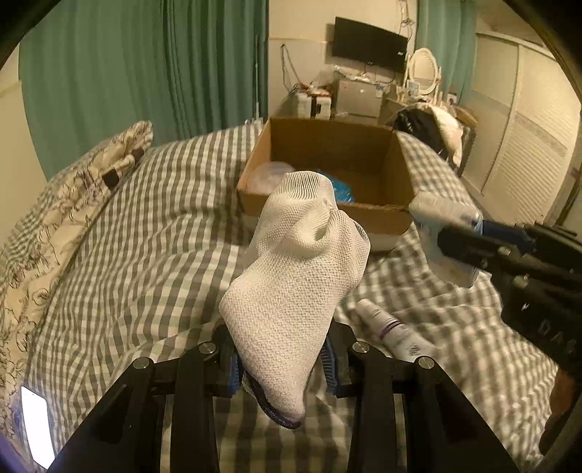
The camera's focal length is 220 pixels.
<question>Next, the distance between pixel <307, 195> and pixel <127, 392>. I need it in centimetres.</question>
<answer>Roughly 11.7 cm.</answer>
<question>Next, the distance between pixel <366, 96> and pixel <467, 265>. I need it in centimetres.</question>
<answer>Roughly 191.0 cm.</answer>
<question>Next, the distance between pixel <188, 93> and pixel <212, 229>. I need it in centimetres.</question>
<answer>Roughly 210.2 cm.</answer>
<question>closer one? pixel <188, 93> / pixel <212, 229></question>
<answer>The closer one is pixel <212, 229>.</answer>
